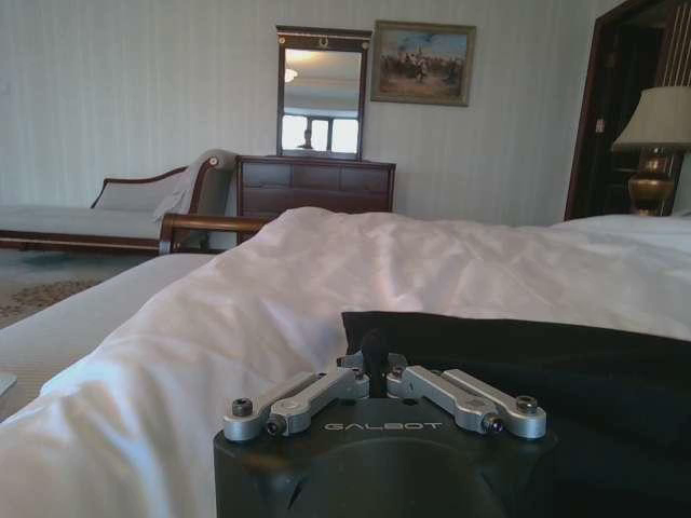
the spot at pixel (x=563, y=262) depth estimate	86.0 centimetres
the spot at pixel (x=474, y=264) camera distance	74.4 centimetres
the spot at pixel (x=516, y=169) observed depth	364.7 centimetres
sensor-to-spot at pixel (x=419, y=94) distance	349.7 centimetres
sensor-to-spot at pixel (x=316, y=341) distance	39.6 centimetres
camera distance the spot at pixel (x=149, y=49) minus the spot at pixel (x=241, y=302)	298.9 centimetres
